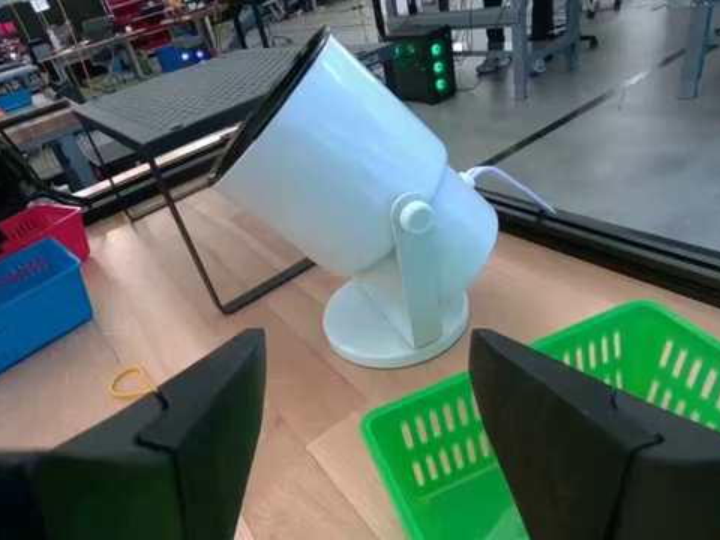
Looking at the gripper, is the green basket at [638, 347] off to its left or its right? right
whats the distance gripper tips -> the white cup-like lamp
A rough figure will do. ~143 mm
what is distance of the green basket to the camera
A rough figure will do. ~235 mm
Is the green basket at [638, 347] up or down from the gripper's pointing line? down
